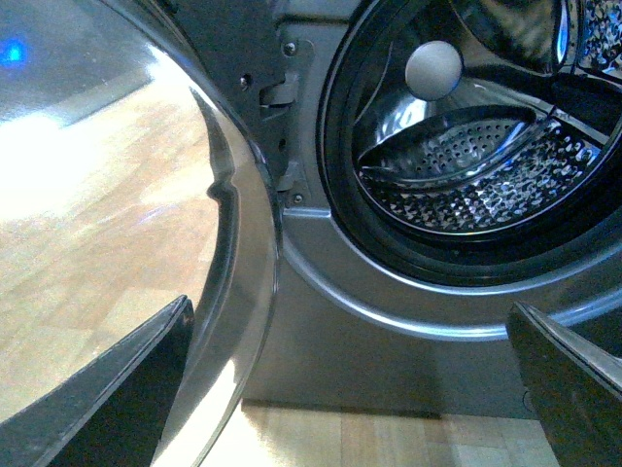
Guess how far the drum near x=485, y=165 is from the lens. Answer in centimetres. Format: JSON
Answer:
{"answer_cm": 76}
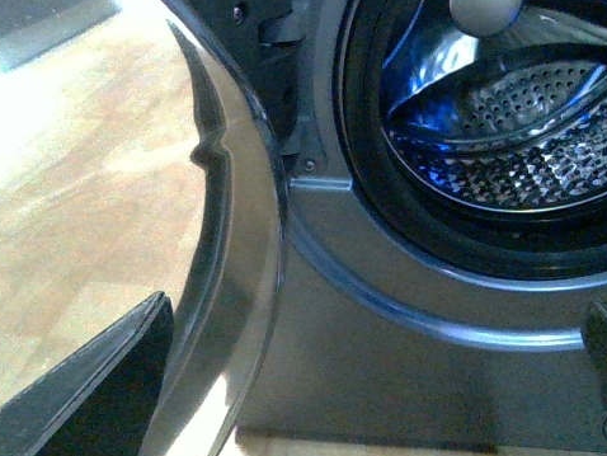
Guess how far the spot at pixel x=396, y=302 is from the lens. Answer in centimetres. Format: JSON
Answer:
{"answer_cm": 50}
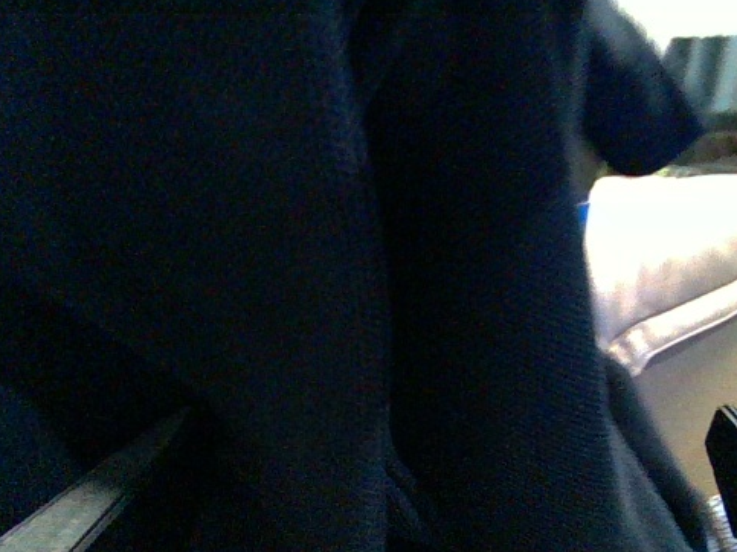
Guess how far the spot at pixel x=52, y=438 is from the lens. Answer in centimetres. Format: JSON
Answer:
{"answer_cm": 9}
